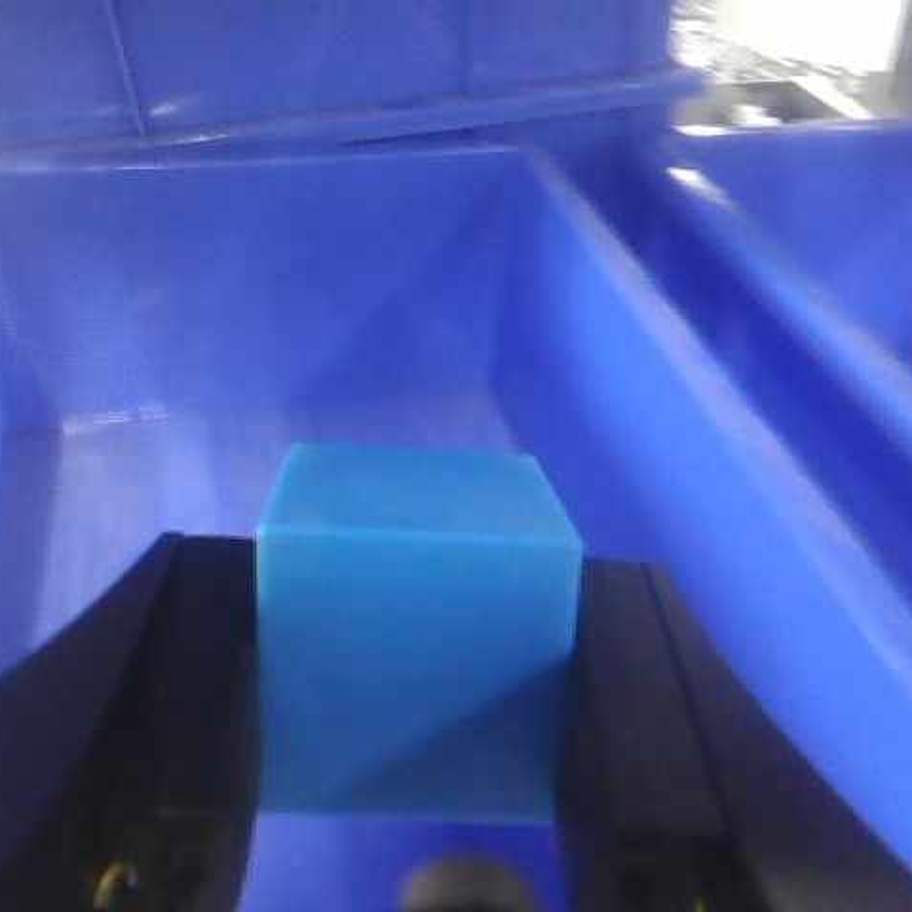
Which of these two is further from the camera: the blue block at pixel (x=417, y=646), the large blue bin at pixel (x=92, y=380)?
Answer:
That would be the large blue bin.
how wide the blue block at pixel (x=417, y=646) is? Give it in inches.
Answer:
roughly 1.3 in
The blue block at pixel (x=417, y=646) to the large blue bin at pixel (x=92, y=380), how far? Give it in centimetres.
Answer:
~49.8 cm
